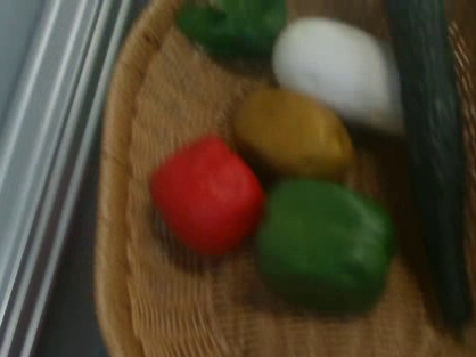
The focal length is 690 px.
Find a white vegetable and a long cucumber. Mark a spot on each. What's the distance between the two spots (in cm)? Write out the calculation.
White vegetable: pixel (339, 67), depth ~ 44.7 cm
Long cucumber: pixel (432, 148), depth ~ 41.8 cm
Difference across the image ~ 7.9 cm
Depth difference = 44.7 - 41.8 = 2.9 cm
Total distance = sqrt(difference across the image**2 + depth difference**2) = sqrt(7.9**2 + 2.9**2) = 8.4 cm
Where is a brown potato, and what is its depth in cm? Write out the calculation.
Location: (294, 131)
Opposite edges: (243, 102), (349, 169)
Size in the image = sqrt((349 - 243)**2 + (169 - 102)**2) = 125 px
True size ~ 8.5 cm
Depth = focal length * true size / size in the image = 690 * 8.5 / 125 = 46.9 cm
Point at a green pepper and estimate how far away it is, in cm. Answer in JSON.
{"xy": [328, 243], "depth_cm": 40.8}
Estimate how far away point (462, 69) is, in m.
0.441
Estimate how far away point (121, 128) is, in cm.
47.2
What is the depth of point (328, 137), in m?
0.443
